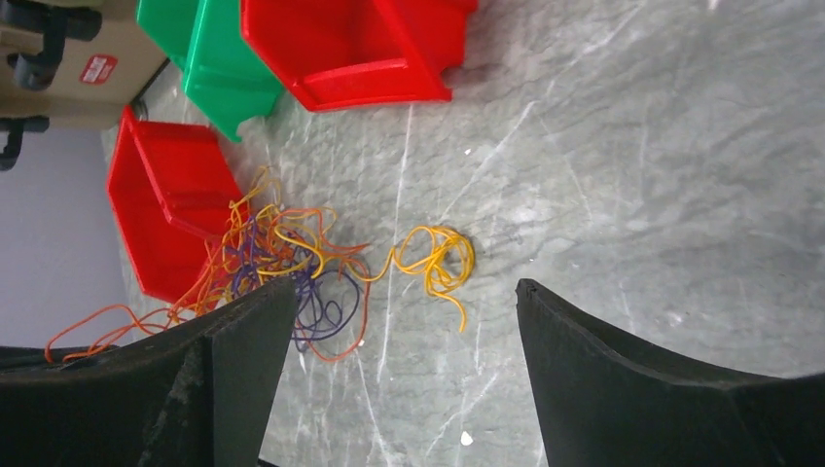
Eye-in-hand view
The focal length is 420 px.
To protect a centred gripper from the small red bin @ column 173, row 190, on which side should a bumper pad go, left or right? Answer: left
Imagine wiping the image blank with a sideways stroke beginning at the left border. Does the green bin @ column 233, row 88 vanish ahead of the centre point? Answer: yes
